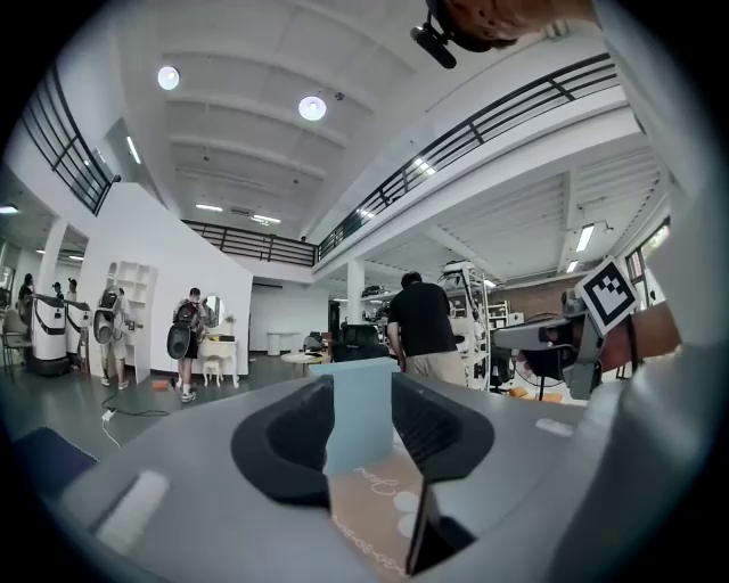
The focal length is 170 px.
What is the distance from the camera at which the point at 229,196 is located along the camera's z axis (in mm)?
5367

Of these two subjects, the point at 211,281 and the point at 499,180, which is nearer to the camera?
the point at 499,180

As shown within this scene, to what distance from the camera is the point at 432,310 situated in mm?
1280

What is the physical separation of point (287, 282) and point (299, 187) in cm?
368.5

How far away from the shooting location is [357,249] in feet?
10.445

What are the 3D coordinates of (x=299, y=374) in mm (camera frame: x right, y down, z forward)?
(-1400, 1794, 3333)

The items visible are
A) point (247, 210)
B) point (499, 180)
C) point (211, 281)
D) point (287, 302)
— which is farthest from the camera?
point (247, 210)

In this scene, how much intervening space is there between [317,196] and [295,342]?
5.557 meters

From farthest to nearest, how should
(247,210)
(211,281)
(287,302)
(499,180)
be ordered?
(247,210)
(287,302)
(211,281)
(499,180)

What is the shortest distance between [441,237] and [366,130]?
3871mm

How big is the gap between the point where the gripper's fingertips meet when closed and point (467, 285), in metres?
1.750

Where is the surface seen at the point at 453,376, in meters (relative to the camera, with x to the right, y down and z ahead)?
(0.638, 0.616, 1.074)

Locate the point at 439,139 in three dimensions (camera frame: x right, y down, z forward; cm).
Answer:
(111.8, -227.1, 196.8)

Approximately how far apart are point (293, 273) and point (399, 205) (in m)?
3.849

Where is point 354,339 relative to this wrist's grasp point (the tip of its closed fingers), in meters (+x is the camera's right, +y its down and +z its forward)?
(-0.082, 0.321, 1.155)

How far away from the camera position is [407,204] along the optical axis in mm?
2100

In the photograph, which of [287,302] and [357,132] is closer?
[357,132]

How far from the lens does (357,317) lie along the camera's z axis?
10.067ft

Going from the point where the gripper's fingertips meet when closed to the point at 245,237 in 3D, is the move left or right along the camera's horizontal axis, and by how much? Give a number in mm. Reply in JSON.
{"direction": "left", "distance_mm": 3451}

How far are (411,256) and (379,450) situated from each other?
12.525 ft

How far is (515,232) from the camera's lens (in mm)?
2541

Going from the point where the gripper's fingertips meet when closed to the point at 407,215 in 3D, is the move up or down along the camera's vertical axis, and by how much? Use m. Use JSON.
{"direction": "up", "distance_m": 1.069}

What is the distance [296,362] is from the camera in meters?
1.738

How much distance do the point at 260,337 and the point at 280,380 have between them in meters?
2.680

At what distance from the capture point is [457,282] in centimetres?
160.2

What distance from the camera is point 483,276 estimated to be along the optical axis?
192.4cm

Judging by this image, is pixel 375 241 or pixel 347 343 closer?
pixel 347 343
